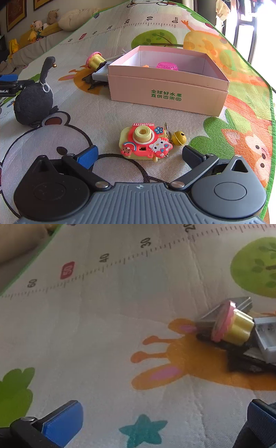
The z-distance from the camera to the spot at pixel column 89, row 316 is 0.496 m.
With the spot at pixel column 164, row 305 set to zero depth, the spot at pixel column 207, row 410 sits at -0.224 m.
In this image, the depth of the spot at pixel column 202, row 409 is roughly 0.243 m.
